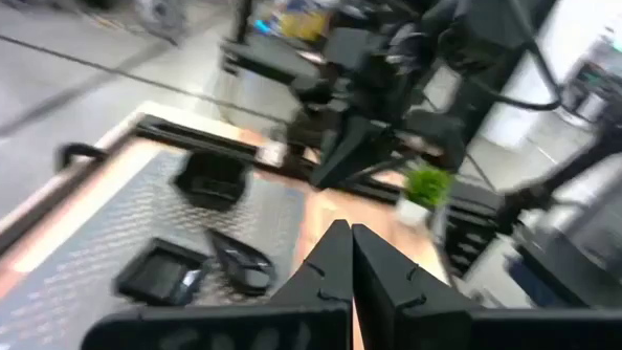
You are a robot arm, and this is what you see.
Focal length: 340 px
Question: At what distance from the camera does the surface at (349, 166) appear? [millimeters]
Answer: 321 mm

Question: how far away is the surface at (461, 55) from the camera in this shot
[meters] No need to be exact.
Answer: 0.28 m

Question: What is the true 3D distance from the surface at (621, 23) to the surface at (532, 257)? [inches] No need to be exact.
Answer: 192 in

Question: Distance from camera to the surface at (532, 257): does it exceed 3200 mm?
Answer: no

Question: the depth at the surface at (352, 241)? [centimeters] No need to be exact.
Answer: 9 cm

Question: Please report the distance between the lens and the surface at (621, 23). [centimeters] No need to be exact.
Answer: 424 cm

